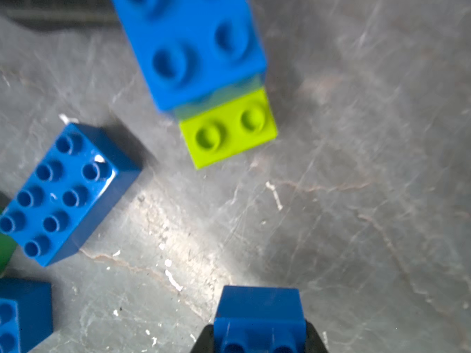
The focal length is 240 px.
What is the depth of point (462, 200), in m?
0.12
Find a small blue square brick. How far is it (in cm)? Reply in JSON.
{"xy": [4, 313], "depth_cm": 12.2}
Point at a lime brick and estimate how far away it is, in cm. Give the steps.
Location: (237, 125)
Opposite edges: (187, 147), (270, 112)
Span in the image = √((270 - 187)² + (147 - 112)²) = 90 px
Actual span ≈ 3.1 cm
Depth = focal length × actual span / span in the image = 240 × 3.1 / 90 = 8.3 cm
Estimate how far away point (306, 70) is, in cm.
11.6
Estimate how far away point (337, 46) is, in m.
0.11
